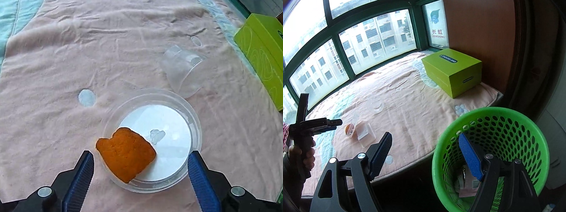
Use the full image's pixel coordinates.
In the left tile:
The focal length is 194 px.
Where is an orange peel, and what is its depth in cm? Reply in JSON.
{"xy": [127, 154], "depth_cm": 15.1}
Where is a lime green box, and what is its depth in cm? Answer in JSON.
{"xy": [278, 62], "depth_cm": 31.4}
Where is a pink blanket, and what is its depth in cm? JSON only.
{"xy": [77, 33], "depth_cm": 23.2}
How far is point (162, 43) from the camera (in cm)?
28.8
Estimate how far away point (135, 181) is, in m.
0.15
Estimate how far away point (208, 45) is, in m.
0.34
